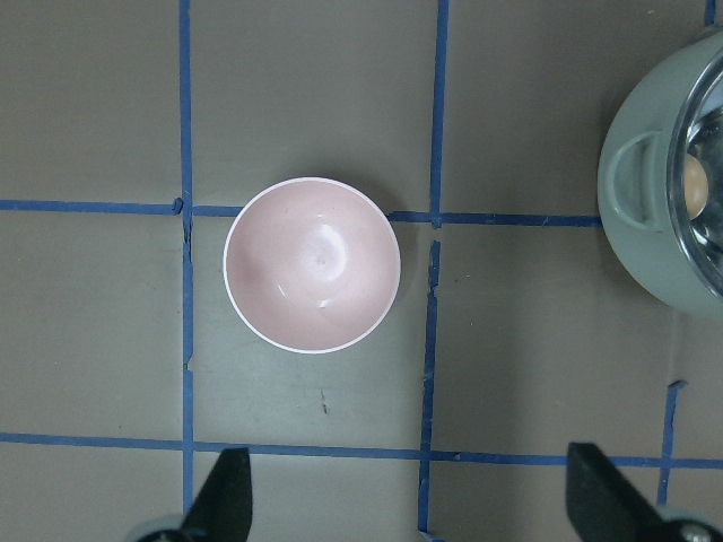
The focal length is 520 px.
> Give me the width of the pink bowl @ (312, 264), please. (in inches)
5.9
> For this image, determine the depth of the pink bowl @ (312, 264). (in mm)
501
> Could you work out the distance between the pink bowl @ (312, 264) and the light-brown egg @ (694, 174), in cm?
33.4
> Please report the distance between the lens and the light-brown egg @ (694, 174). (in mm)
420
